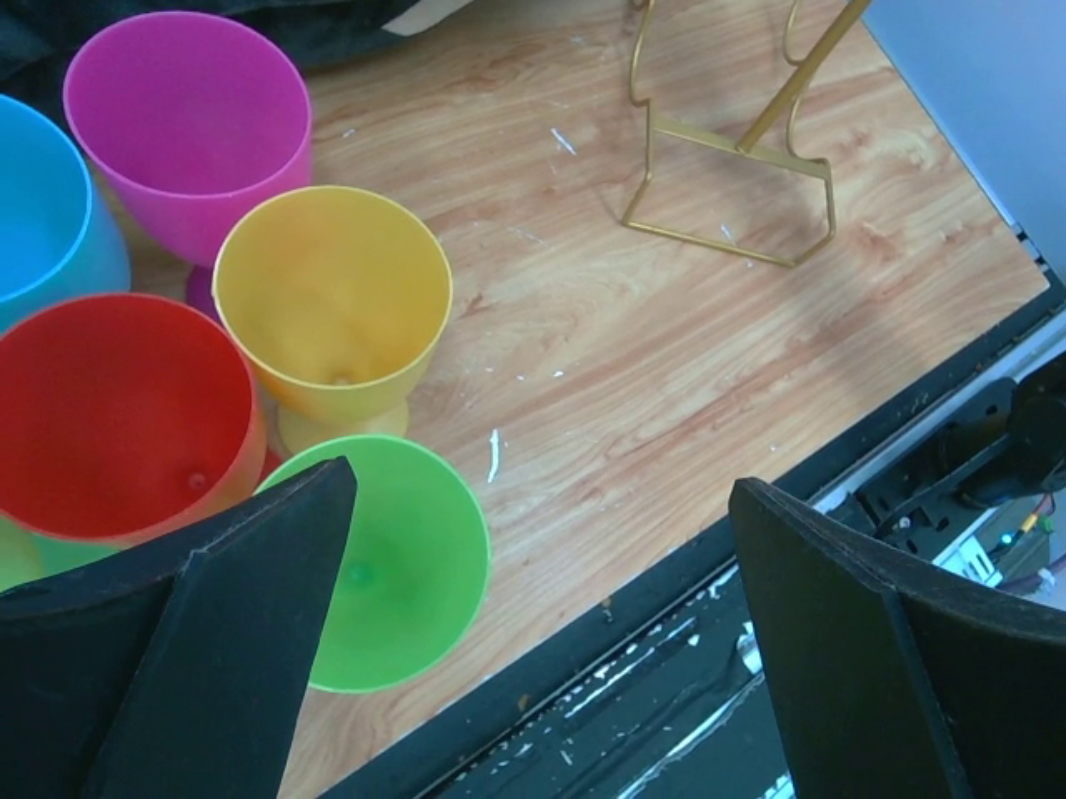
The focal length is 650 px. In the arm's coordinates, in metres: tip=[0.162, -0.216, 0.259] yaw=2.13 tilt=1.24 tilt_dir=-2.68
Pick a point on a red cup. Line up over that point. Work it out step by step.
Red cup: at (135, 431)
Going straight down, the gripper lands at: (472, 541)
Offset right in the picture: about -0.135 m
Offset up in the picture: about 0.046 m
Picture right, in the arm's axes = (cos(yaw), sin(yaw)) = (cos(2.13), sin(2.13)) = (-0.531, 0.848)
Picture up, in the arm's axes = (-sin(yaw), cos(yaw)) = (-0.848, -0.531)
Move = offset right * picture right + offset up * picture up = -0.135 * (-0.531, 0.848) + 0.046 * (-0.848, -0.531) = (0.033, -0.139) m
New position = tip + move = (0.162, -0.216) + (0.033, -0.139) = (0.195, -0.355) m
Length of the move = sqrt(0.033^2 + (-0.139)^2) = 0.143 m
Lined up already (within 0.02 m)? 0.143 >= 0.02, so no
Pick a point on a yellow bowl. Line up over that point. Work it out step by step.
Yellow bowl: at (330, 290)
Going straight down, the gripper lands at: (472, 541)
Offset right in the picture: about -0.066 m
Offset up in the picture: about 0.121 m
Picture right, in the arm's axes = (cos(yaw), sin(yaw)) = (cos(2.13), sin(2.13)) = (-0.531, 0.848)
Picture up, in the arm's axes = (-sin(yaw), cos(yaw)) = (-0.848, -0.531)
Move = offset right * picture right + offset up * picture up = -0.066 * (-0.531, 0.848) + 0.121 * (-0.848, -0.531) = (-0.068, -0.120) m
New position = tip + move = (0.162, -0.216) + (-0.068, -0.120) = (0.094, -0.336) m
Length of the move = sqrt((-0.068)^2 + (-0.120)^2) = 0.138 m
Lined up already (within 0.02 m)? 0.138 >= 0.02, so no
